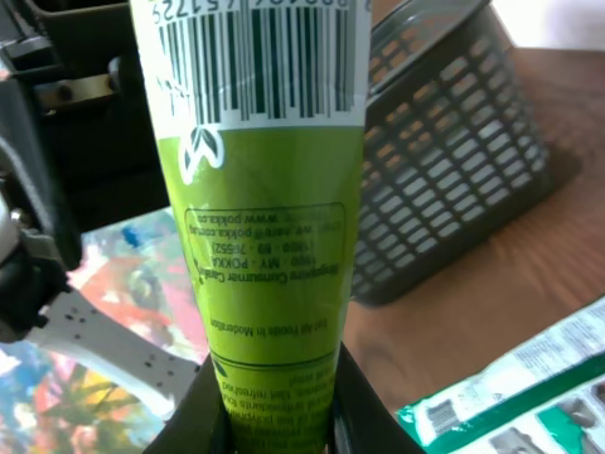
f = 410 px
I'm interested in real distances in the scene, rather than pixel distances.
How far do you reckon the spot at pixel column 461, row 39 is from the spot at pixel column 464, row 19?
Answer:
Approx. 0.024 m
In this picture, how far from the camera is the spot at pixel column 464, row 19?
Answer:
Approx. 0.418 m
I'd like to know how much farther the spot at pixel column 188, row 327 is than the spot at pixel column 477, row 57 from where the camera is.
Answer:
Approx. 0.706 m
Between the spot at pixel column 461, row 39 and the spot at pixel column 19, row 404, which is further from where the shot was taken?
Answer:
The spot at pixel column 19, row 404
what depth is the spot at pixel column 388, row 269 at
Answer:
Approx. 0.591 m
